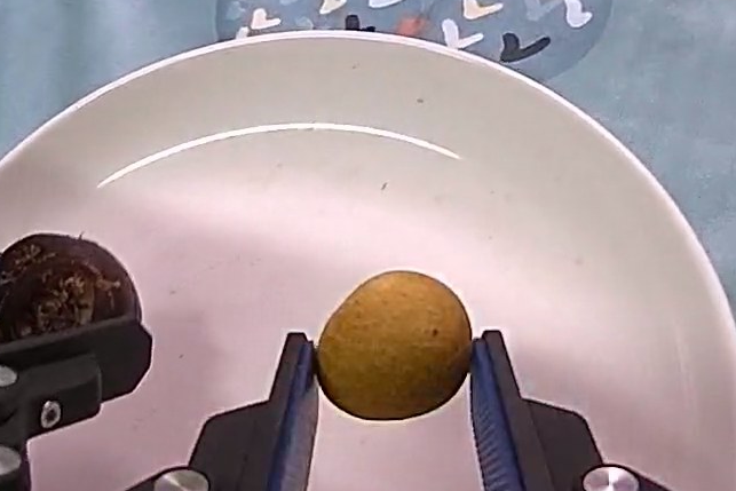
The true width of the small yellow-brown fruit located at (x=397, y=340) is 2.5 cm.
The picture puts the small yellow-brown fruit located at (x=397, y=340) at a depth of 11.1 cm.
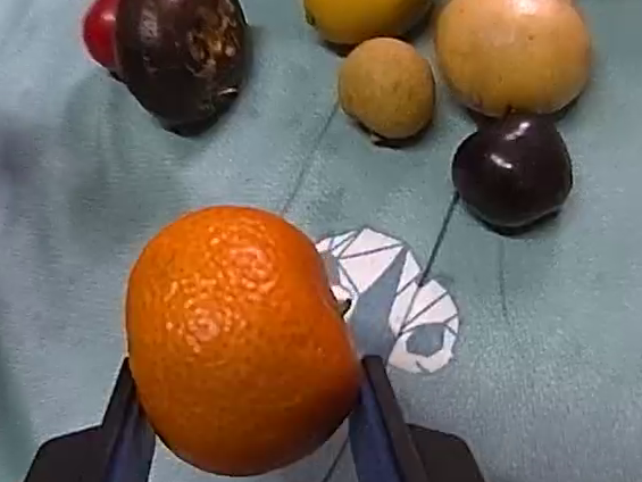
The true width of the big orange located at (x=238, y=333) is 3.2 cm.
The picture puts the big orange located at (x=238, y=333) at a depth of 9.6 cm.
